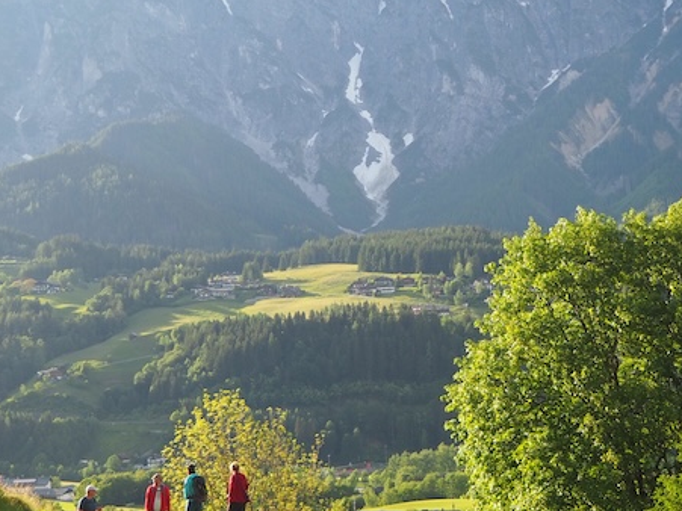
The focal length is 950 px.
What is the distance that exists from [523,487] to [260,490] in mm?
41362

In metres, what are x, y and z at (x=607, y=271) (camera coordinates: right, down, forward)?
(12.45, 0.76, 43.57)

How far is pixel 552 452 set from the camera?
40.9 m

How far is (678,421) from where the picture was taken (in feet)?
132

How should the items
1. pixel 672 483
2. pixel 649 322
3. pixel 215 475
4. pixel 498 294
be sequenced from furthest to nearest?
1. pixel 215 475
2. pixel 498 294
3. pixel 649 322
4. pixel 672 483

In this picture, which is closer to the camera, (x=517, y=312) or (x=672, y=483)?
(x=672, y=483)

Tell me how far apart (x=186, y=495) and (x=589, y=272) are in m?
21.0

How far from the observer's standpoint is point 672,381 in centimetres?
4165

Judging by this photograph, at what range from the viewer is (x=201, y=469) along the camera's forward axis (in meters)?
80.2

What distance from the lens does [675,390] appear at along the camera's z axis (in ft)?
136

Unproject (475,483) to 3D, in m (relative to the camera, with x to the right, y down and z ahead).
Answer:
(6.67, 11.26, 46.60)

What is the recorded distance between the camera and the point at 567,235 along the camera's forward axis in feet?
148

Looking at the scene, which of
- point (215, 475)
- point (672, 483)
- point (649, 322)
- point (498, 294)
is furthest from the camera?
point (215, 475)

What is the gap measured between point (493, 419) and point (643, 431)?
7.31m

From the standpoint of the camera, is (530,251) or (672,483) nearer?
(672,483)

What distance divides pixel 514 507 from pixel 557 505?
2.36 metres

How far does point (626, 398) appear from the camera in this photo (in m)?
40.4

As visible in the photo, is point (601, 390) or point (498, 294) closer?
point (601, 390)

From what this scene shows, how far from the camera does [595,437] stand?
1581 inches

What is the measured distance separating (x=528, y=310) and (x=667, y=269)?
7308 millimetres

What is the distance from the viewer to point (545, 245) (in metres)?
45.6

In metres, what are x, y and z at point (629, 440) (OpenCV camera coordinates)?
(12.46, 8.00, 40.21)

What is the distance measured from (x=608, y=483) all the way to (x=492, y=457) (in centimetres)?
635
